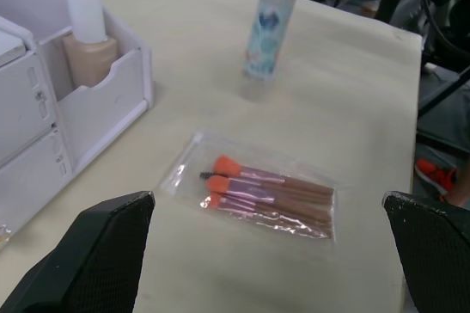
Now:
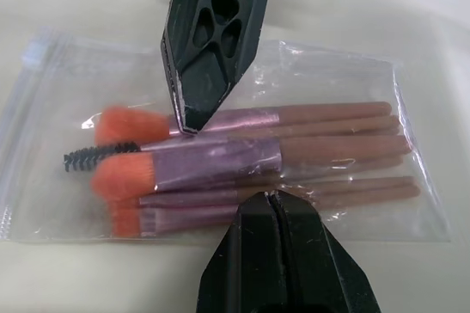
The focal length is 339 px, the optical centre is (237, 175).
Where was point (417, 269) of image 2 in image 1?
[323, 256]
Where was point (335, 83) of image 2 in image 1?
[313, 176]
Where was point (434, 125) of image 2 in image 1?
[356, 202]
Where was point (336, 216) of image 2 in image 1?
[296, 231]
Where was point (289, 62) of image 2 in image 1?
[294, 162]
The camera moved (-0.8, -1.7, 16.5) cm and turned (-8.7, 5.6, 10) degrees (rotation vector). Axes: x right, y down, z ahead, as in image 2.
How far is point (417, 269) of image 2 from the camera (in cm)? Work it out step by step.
Same point in image 1: (323, 256)
Lens distortion: small
Corrected for the turn = (323, 256) rotated by (8.7, -5.6, -10) degrees = (295, 190)
Shift in x = 295 - 417 = -122 px
Pixels from centre = 295 - 237 = 58 px
Depth = (focal length × move right - pixels from centre × move ahead) / shift = (339 × (-0.8) - 58 × 16.5) / (-122) = (-271.2 - 957) / (-122) = -1228.2 / (-122) = 10.1 cm
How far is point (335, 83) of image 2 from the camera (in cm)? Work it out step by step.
Same point in image 1: (313, 176)
Lens distortion: small
Corrected for the turn = (313, 176) rotated by (8.7, -5.6, -10) degrees = (274, 114)
Shift in x = 274 - 335 = -61 px
Pixels from centre = 274 - 237 = 37 px
Depth = (focal length × move right - pixels from centre × move ahead) / shift = (339 × (-0.8) - 37 × 16.5) / (-61) = (-271.2 - 610.5) / (-61) = -881.7 / (-61) = 14.5 cm
